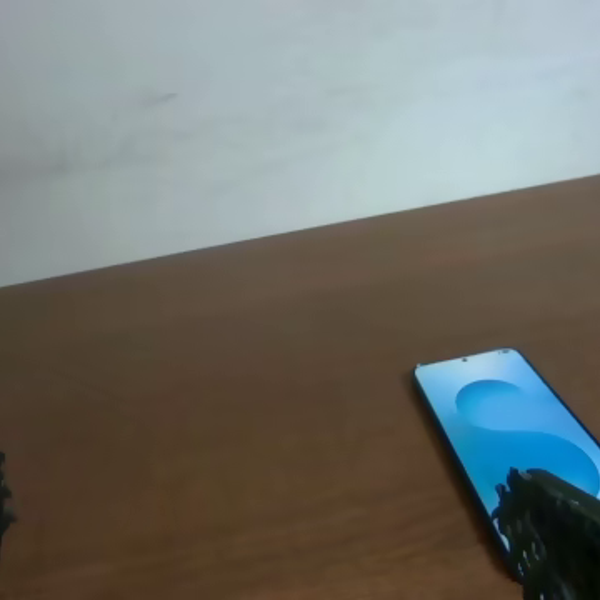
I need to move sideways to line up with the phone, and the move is 14.3 cm to the right.
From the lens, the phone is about 31.5 cm away.
